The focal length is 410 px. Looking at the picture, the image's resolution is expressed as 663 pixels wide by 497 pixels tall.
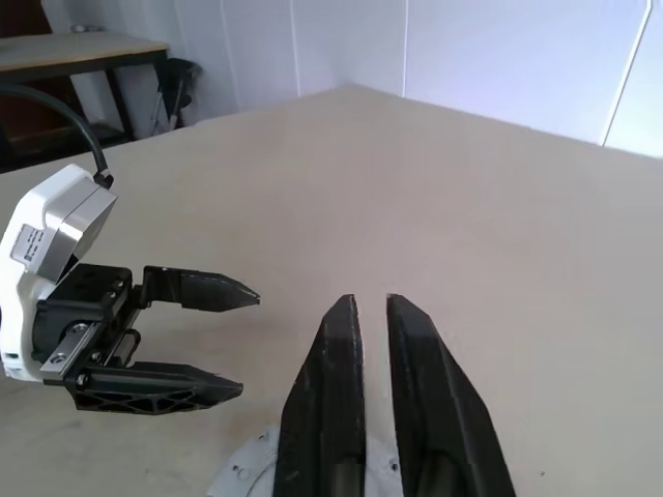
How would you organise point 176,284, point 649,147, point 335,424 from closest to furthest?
point 335,424, point 176,284, point 649,147

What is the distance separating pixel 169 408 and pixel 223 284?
0.260ft

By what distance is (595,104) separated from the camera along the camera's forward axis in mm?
551

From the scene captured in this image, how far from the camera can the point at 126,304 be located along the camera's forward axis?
23.5 cm

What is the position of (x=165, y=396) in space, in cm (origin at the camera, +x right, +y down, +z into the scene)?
(-7.6, 6.9, 18.8)

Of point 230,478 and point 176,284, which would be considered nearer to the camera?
point 230,478

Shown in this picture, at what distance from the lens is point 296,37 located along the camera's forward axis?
0.921 metres

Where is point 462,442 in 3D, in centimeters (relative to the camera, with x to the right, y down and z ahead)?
(2.0, 2.9, 6.0)

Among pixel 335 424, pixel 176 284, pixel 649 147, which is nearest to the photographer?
pixel 335 424

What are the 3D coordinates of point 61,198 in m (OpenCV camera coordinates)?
(-0.115, -0.022, 0.174)

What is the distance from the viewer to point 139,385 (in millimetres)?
185

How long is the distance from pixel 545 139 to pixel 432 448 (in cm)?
68.4

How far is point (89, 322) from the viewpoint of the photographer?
0.654 feet

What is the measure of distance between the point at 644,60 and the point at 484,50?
0.219 meters

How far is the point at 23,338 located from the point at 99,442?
84 mm

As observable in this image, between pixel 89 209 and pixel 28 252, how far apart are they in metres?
0.030

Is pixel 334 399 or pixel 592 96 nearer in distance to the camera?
pixel 334 399

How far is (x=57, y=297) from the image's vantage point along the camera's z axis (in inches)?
7.64

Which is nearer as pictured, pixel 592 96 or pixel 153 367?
pixel 153 367

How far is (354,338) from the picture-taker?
0.258ft

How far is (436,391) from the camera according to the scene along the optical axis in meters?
0.068

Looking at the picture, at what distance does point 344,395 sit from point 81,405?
172mm

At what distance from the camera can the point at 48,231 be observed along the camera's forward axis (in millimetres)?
169
